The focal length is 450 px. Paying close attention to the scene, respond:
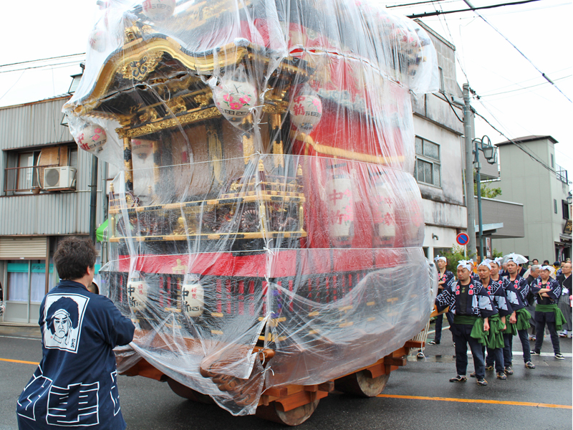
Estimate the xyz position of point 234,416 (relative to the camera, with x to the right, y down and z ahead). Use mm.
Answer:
(-552, 2142, 4793)

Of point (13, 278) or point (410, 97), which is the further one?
point (13, 278)

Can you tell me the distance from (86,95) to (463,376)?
20.5 ft

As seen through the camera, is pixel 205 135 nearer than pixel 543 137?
Yes

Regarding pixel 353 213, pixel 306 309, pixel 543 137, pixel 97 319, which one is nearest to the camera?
pixel 97 319

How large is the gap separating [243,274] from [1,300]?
36.9 ft

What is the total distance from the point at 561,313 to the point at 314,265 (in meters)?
6.42

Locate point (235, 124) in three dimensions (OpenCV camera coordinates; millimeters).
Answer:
(-508, -899, 4477)

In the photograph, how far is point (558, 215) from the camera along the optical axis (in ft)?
111

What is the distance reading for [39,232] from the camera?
43.7 ft

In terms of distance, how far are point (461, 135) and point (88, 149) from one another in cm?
1558

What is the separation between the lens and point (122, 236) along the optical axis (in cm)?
525

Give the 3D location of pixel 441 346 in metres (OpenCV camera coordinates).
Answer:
(3.18, 2.69, 9.25)

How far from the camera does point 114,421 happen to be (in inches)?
102

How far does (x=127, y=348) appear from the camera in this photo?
4.54m

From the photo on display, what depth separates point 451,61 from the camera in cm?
1723

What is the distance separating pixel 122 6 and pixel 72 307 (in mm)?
4181

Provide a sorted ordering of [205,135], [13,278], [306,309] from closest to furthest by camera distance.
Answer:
[306,309]
[205,135]
[13,278]

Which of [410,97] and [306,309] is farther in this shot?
[410,97]

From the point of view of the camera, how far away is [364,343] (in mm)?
4480

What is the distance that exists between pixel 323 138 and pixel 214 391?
298cm

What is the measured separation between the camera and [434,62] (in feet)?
20.5

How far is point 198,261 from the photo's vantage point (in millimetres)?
4402
